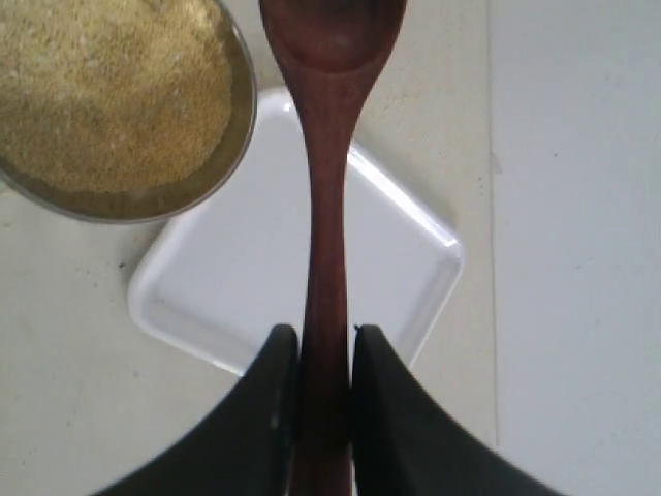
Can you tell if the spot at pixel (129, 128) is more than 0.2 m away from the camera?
yep

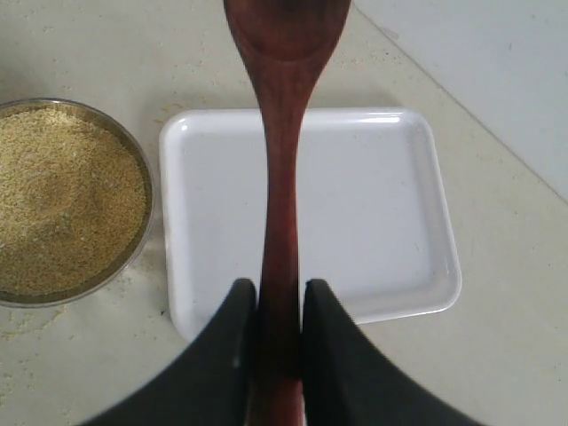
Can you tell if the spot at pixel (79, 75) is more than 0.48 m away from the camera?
nope

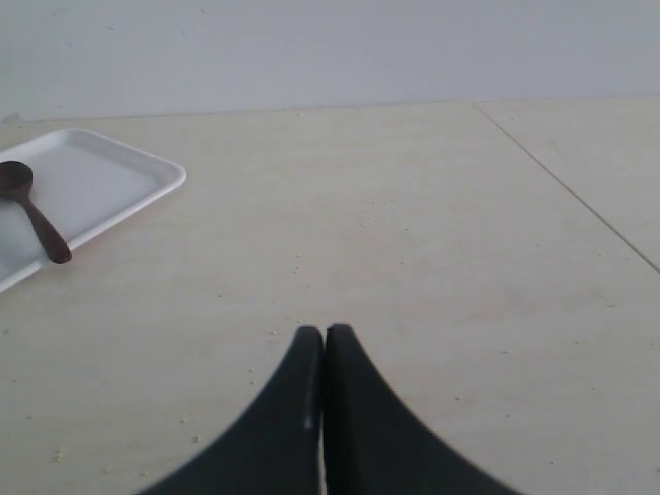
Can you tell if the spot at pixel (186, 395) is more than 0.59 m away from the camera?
nope

